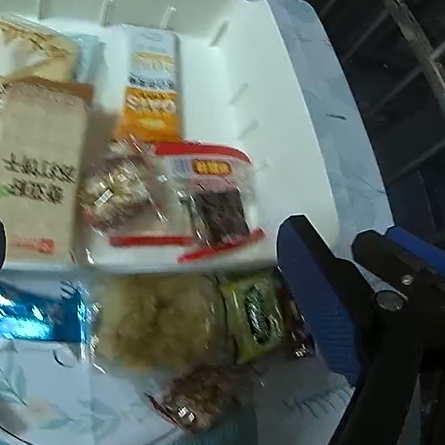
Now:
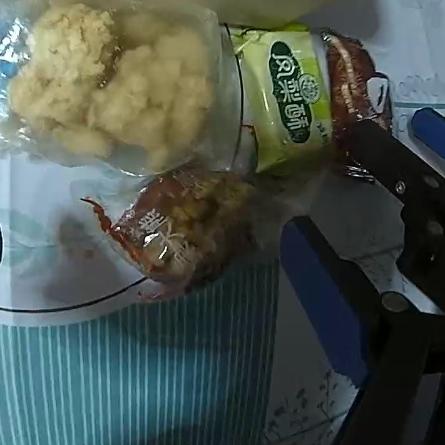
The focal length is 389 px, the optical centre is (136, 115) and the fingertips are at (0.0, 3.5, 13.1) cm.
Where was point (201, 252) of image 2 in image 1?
[211, 415]
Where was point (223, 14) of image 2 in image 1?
[214, 277]
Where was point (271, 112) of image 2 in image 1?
[244, 332]
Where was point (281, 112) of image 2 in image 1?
[250, 331]
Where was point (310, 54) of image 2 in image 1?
[268, 287]
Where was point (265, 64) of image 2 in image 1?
[240, 300]
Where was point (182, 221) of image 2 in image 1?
[200, 400]
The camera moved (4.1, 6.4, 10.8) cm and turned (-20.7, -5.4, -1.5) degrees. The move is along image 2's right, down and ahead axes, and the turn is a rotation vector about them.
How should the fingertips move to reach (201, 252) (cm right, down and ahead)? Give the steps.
Match in image 1: (211, 415)
Lens distortion: too large to triangulate
Depth by eye ≈ 13.8 cm
Right of the camera ≈ 2.4 cm
Down from the camera ≈ 5.1 cm
Offset = (right, down, depth) - fingertips = (2.4, 5.1, 13.8) - (0.0, 3.5, 13.1) = (2.4, 1.6, 0.7) cm
If I closed now, would that point be between the fingertips? maybe
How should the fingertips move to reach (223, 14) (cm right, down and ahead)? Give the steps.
Match in image 1: (214, 277)
Lens distortion: too large to triangulate
Depth by eye ≈ 16.6 cm
Right of the camera ≈ 3.9 cm
Down from the camera ≈ -4.5 cm
Offset = (right, down, depth) - fingertips = (3.9, -4.5, 16.6) - (0.0, 3.5, 13.1) = (3.9, -8.0, 3.5) cm
If I closed now, would that point be between the fingertips? no
